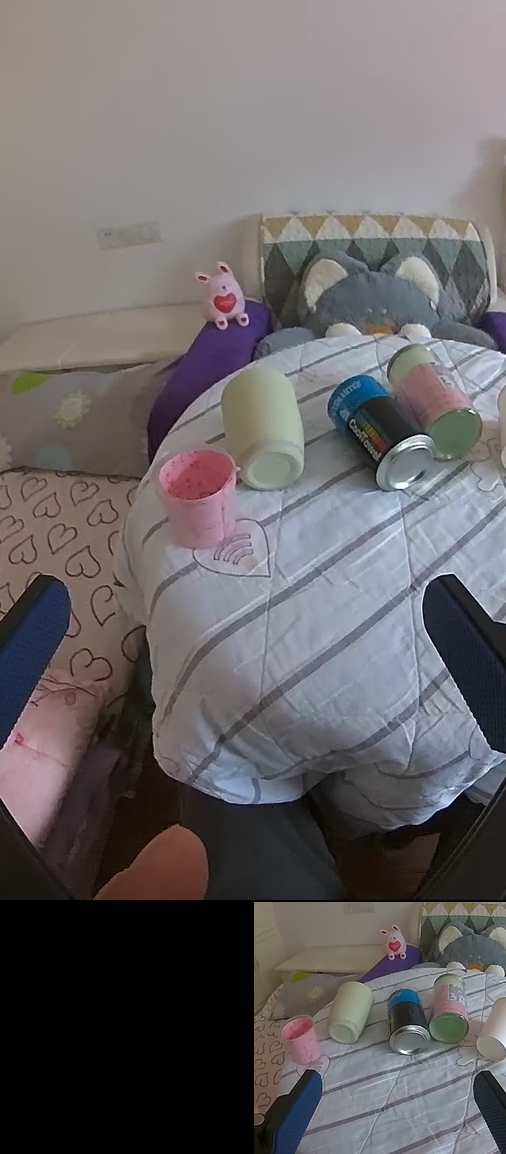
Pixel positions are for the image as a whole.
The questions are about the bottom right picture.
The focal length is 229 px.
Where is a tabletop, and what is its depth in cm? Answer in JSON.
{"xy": [419, 1110], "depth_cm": 28.1}
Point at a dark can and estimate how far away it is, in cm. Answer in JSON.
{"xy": [405, 1021], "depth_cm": 34.9}
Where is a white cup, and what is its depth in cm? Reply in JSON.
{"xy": [504, 1026], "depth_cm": 31.3}
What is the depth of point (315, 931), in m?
1.739
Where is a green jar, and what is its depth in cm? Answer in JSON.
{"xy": [449, 1010], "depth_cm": 35.4}
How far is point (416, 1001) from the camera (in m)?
0.404
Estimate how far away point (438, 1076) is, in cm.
32.3
